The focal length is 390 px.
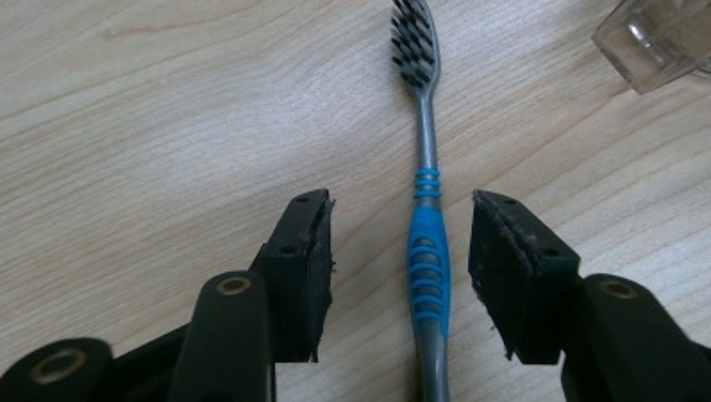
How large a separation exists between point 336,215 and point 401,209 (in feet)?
0.070

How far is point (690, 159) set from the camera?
0.123 m

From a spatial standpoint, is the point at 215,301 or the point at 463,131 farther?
the point at 463,131

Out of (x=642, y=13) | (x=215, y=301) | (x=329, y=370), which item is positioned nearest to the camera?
(x=215, y=301)

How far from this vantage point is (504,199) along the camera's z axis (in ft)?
0.299

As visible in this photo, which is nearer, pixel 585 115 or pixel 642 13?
pixel 642 13

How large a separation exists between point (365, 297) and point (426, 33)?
86 millimetres

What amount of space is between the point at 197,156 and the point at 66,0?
75 mm

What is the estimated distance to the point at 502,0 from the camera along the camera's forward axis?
0.131 meters

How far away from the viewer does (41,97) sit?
13.7 centimetres

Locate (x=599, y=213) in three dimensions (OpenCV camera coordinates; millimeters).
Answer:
(79, 4, 123)

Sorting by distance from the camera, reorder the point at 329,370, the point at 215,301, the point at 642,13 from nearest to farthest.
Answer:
the point at 215,301 → the point at 642,13 → the point at 329,370

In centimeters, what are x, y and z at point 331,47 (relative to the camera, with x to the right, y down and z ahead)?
(-0.8, -5.3, 13.3)

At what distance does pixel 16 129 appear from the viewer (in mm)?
137

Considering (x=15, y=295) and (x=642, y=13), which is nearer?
(x=642, y=13)

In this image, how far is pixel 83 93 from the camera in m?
0.137

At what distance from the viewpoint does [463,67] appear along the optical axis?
0.425 ft

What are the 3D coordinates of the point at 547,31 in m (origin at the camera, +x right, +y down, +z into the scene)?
(0.065, -0.058, 0.129)

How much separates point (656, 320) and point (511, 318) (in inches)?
0.98

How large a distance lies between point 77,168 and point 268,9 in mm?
86

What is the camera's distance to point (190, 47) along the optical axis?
136 millimetres

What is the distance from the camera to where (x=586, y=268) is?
0.122 m

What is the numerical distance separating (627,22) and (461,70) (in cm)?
4.7
